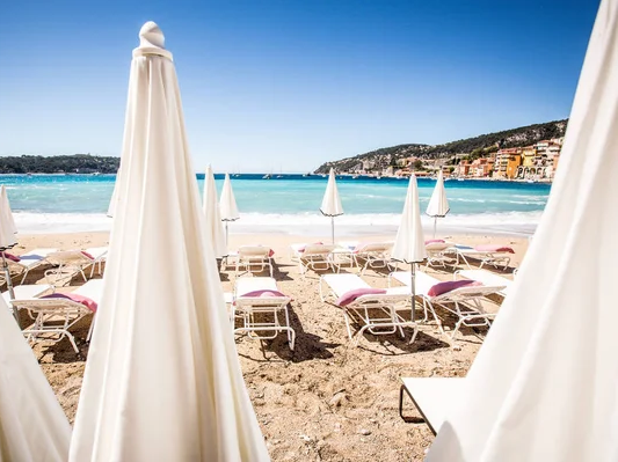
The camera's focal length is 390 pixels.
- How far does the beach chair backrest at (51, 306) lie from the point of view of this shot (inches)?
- 152.4 in
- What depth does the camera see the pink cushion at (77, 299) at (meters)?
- 3.869 m
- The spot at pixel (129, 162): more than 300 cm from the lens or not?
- no
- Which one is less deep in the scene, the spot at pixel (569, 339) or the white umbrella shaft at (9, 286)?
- the spot at pixel (569, 339)
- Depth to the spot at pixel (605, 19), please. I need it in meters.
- 1.500 m
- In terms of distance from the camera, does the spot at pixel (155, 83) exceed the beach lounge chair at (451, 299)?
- no
